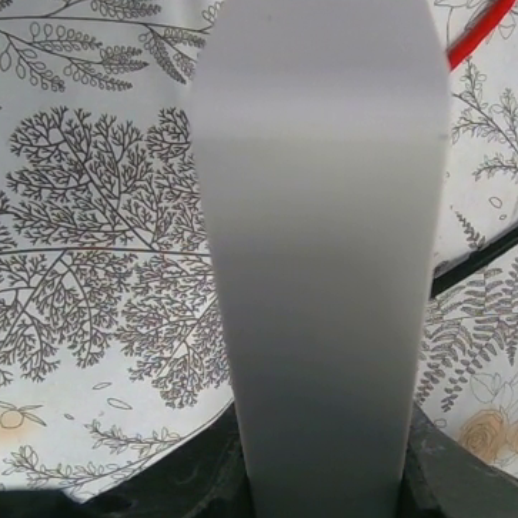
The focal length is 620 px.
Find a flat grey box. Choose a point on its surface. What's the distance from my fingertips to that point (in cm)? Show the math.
Where the fingertips would meet: pixel (326, 387), depth ≈ 14.9 cm
Flat grey box: pixel (327, 234), depth ≈ 6.3 cm
Ahead = object depth - fingertip depth = 6.3 - 14.9 = -8.6 cm
Right of the fingertips ≈ 0.1 cm
Down from the fingertips ≈ -2.6 cm
Total distance = sqrt(ahead^2 + right^2 + down^2) = sqrt((-8.6)^2 + 0.1^2 + (-2.6)^2) = 9.0 cm
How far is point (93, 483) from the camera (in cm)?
21.4
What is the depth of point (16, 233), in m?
0.174
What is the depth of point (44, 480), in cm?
20.4
